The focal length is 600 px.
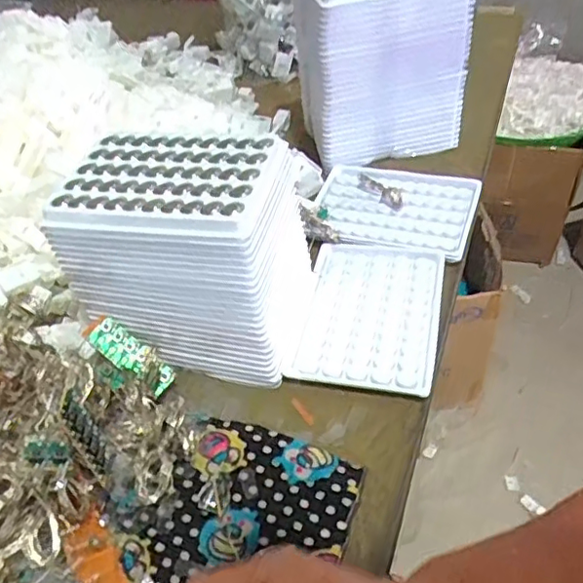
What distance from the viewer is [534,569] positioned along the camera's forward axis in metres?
0.265

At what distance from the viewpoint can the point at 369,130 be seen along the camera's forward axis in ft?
1.753

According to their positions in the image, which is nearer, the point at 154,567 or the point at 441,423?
the point at 154,567

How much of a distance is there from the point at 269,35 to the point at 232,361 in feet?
1.438

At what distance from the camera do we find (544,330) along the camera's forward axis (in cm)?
125.6

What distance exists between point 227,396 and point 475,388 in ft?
2.781

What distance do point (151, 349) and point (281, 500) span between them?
13.3 centimetres

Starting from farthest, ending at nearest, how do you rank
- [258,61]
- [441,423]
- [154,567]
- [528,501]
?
[441,423], [528,501], [258,61], [154,567]

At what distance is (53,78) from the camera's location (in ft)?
1.692

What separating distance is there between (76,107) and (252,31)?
0.265 metres

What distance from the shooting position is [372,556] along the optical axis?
0.312 meters

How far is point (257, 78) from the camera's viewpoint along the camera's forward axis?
70.2 centimetres

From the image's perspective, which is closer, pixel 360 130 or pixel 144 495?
pixel 144 495

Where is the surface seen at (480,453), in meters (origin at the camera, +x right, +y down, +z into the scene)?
(0.344, 0.296, 1.089)

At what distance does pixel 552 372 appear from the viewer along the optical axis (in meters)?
1.183

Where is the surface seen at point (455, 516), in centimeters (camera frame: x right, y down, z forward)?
(27.9, 38.1, 101.3)

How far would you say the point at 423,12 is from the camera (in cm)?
48.3

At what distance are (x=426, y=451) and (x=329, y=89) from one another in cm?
79.1

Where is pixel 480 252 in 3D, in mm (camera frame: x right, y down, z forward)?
(343, -70, 1087)

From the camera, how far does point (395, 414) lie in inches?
14.48

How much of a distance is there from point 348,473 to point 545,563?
109 mm

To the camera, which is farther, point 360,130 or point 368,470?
point 360,130

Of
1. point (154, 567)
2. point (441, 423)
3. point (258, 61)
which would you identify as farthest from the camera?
point (441, 423)
